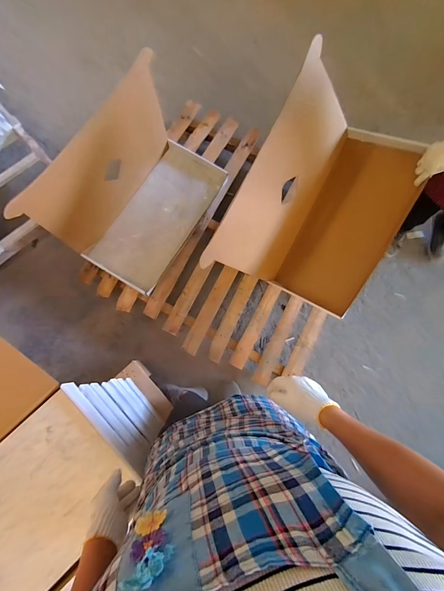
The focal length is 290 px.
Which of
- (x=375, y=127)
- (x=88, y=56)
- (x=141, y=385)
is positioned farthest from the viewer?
(x=88, y=56)

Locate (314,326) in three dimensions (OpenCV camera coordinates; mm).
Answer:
(375, 125, 1170)

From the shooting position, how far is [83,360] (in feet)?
4.071

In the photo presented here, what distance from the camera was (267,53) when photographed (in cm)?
185.3

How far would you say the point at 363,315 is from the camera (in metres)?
1.324

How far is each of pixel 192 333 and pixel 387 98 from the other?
1.681 m

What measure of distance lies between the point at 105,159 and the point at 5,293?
0.734 meters

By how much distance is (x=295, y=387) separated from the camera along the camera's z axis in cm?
55.1

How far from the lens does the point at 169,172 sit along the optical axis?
130.7 cm

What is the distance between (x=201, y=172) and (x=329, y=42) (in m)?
1.261

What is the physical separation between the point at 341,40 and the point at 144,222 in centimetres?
163.0

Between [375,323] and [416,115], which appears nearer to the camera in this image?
[375,323]

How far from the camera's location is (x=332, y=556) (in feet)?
0.535

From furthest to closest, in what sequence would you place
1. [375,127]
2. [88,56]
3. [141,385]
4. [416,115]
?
[88,56] → [375,127] → [416,115] → [141,385]

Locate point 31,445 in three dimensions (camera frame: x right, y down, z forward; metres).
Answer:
(-0.441, 0.349, 0.668)

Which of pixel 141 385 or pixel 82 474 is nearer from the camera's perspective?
pixel 82 474

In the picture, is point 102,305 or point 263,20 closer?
point 102,305

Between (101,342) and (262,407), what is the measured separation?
867 millimetres

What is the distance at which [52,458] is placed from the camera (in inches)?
26.33

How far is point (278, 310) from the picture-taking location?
1.324m

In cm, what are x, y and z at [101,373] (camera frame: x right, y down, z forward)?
(-52.3, 33.9, 125.4)

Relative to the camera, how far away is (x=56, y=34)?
1.897 m

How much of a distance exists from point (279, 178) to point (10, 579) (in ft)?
3.983
